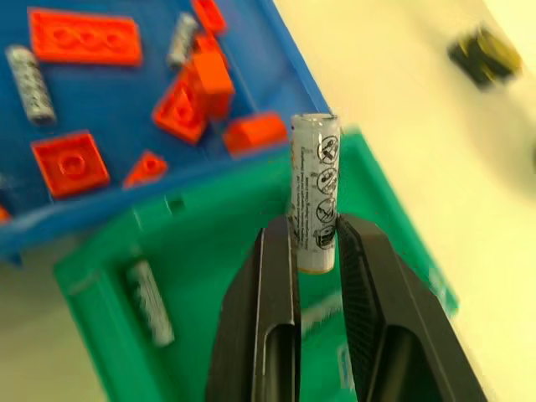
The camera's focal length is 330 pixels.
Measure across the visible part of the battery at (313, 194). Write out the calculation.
Physical size: about 4.9 cm
Edge pixels: (312, 273), (316, 114)
Apparent size = sqrt((316 - 312)^2 + (273 - 114)^2) = 159 px
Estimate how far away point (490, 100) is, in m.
0.38
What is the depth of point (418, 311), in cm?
6.1
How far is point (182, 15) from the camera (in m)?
0.25
